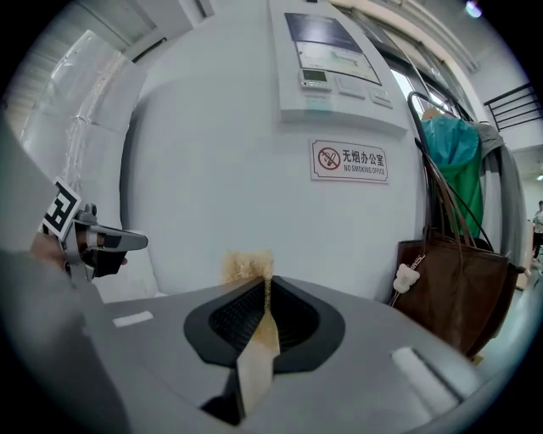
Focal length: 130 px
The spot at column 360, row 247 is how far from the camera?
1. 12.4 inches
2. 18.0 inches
1.

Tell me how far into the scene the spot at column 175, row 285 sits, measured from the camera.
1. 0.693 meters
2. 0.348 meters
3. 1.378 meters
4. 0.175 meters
2.

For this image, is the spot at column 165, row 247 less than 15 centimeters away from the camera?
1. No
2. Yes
1.

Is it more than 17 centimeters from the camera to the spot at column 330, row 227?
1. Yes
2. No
1.

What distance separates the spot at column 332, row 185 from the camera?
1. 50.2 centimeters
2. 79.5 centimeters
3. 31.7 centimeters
3.

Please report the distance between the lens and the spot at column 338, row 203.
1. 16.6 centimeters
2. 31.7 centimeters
2.

